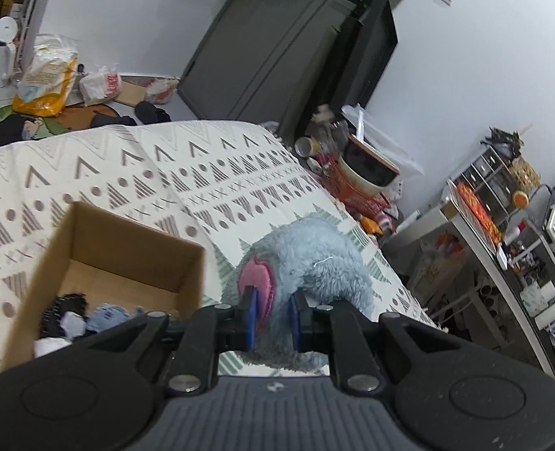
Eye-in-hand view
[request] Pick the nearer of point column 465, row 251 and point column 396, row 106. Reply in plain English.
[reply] Point column 465, row 251 sits closer.
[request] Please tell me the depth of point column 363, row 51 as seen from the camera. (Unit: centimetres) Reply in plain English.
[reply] Around 70 cm.
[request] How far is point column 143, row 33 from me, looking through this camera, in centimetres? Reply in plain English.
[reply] Point column 143, row 33 sits about 111 cm away.
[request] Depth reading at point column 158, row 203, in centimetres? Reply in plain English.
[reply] I'd say 42 cm.
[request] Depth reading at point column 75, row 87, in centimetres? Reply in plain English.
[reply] Maybe 100 cm.
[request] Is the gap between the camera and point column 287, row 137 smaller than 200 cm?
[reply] Yes.
